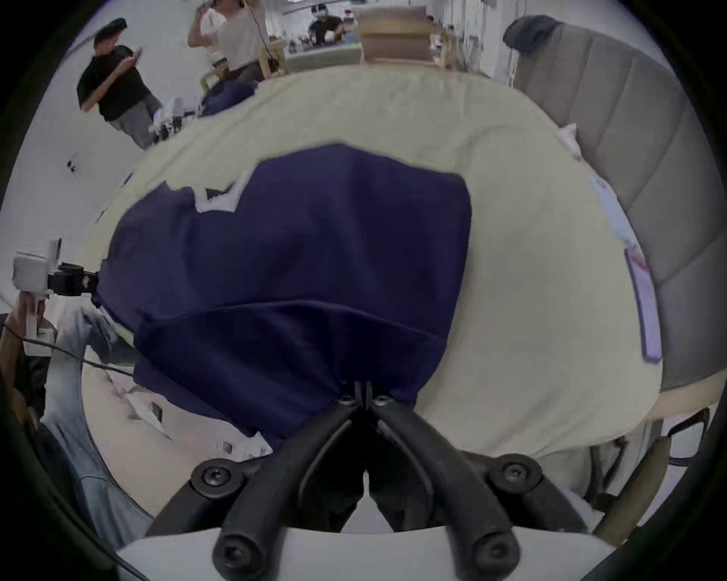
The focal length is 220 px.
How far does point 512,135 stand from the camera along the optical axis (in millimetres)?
247

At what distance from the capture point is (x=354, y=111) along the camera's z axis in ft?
0.952

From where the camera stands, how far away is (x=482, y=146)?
23.5cm

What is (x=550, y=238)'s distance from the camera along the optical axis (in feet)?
0.643

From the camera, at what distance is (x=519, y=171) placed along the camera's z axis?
220mm

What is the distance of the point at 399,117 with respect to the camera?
0.887ft

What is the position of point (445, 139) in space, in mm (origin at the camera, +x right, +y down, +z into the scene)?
(117, -217, 244)

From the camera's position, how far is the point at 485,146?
235mm

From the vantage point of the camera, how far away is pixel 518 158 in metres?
0.225

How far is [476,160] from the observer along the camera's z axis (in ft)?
0.760
